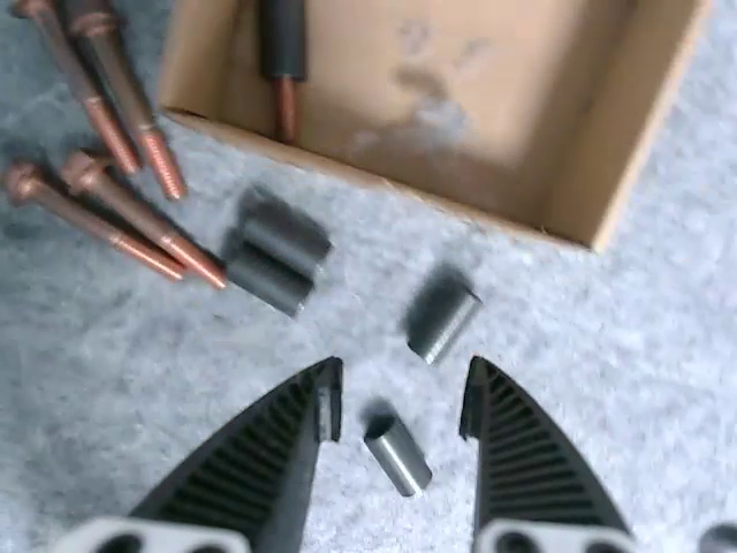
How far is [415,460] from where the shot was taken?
0.758ft

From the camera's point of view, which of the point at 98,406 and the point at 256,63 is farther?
the point at 98,406

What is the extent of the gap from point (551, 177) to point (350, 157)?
0.273 ft

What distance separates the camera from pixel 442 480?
0.244 meters

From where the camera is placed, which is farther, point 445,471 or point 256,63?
point 445,471

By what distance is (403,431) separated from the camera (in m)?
0.230

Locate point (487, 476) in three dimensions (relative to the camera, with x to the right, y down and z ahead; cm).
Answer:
(1.8, 3.3, 8.7)

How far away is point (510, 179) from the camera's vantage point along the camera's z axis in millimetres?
214

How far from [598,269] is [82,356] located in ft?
0.738

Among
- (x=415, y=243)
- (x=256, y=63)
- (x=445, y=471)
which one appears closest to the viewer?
(x=256, y=63)

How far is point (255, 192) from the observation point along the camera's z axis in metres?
0.213

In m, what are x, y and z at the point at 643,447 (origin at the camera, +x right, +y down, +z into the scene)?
(0.124, 0.080, 0.246)

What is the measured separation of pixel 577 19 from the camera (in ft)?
0.666

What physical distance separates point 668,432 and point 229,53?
9.92 inches

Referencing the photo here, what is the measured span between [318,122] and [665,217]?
0.152 metres

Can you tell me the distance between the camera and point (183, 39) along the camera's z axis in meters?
0.153

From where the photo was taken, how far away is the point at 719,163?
8.67 inches
